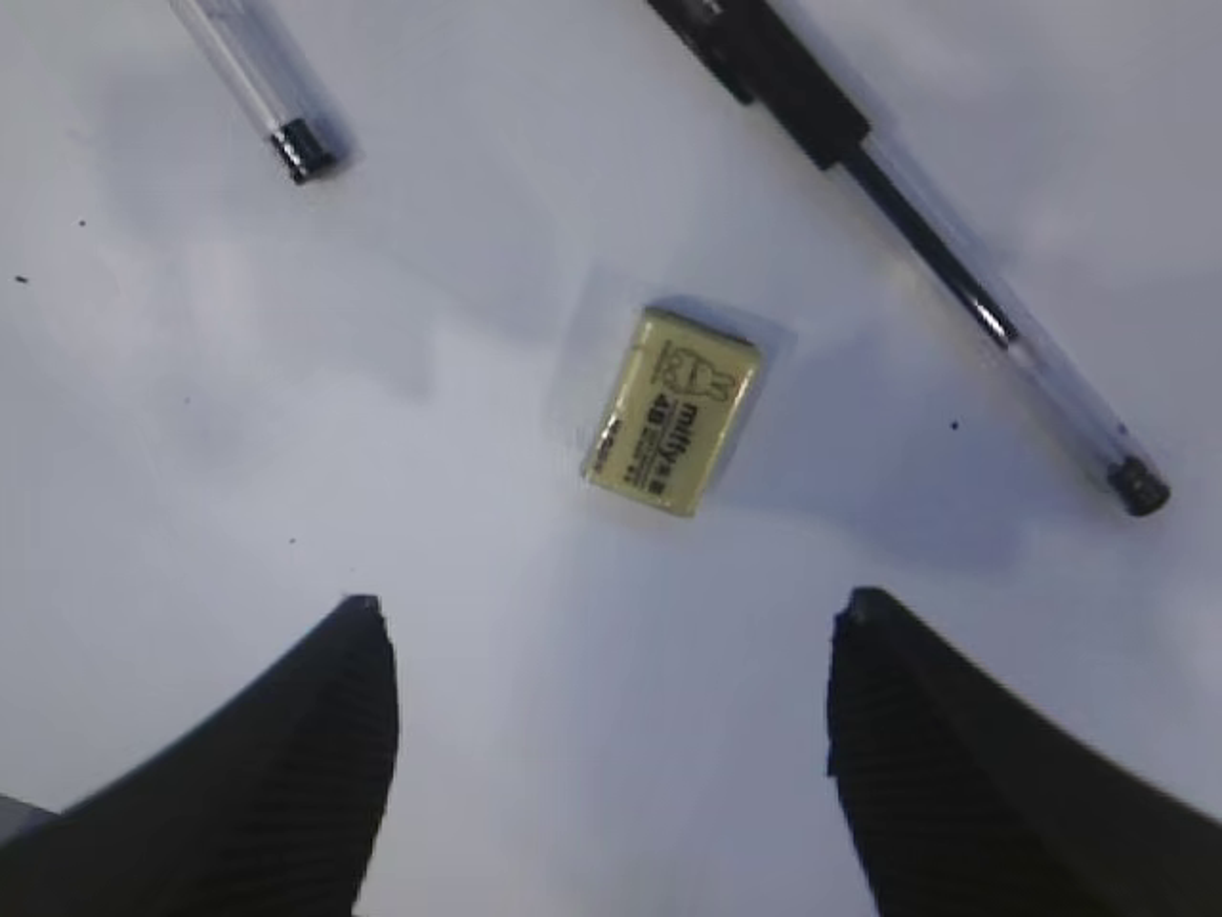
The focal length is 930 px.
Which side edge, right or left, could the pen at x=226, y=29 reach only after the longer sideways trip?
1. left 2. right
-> 2. right
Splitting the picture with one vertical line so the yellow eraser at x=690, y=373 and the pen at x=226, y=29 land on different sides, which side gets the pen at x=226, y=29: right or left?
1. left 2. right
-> 1. left
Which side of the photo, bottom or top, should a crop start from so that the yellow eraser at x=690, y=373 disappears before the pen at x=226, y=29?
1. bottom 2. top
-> 1. bottom
